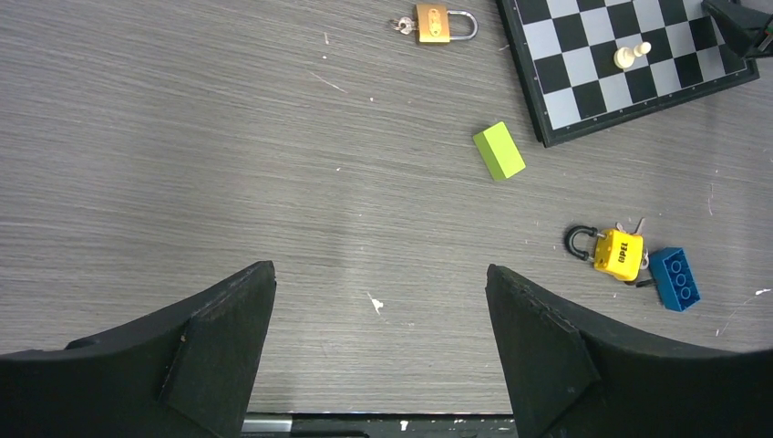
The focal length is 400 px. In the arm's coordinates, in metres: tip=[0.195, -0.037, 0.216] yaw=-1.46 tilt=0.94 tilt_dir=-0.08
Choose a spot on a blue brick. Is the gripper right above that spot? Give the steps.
Blue brick: at (669, 266)
Where the gripper would land: (321, 251)
Error right in the picture ≈ 0.373 m
Error up in the picture ≈ -0.020 m
Picture right, in the arm's axes = (cos(yaw), sin(yaw)) = (cos(-1.46), sin(-1.46)) = (0.111, -0.994)
Picture up, in the arm's axes = (-sin(yaw), cos(yaw)) = (0.994, 0.111)
Move = error right × picture right + error up × picture up = 0.373 × (0.111, -0.994) + (-0.020) × (0.994, 0.111) = (0.022, -0.373) m
Target = tip + move = (0.195, -0.037) + (0.022, -0.373) = (0.217, -0.410) m
Distance to move = √(0.022² + (-0.373)²) = 0.374 m
Lined up (within 0.02 m)? 0.374 ≥ 0.02, so no
